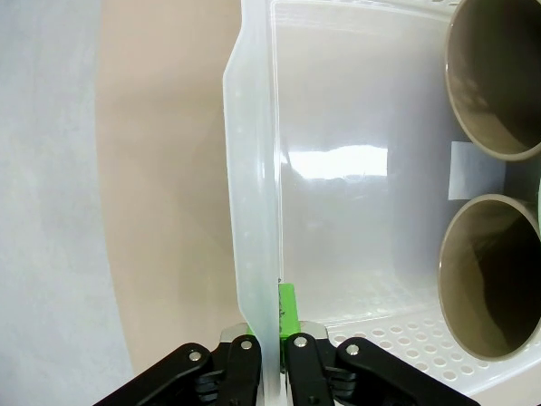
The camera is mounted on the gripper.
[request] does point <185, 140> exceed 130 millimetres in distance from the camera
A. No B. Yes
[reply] B
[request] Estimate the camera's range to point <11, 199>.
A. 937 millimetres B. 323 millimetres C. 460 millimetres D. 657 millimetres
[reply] A
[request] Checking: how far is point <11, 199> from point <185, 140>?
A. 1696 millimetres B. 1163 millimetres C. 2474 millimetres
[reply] B
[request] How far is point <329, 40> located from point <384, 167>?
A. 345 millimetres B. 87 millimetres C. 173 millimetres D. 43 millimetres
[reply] B
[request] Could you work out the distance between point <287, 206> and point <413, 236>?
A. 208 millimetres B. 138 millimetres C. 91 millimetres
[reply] C
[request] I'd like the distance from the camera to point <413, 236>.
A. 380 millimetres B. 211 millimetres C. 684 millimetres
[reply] B
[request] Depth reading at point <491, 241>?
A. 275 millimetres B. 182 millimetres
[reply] B
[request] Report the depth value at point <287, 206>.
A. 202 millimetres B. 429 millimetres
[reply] A
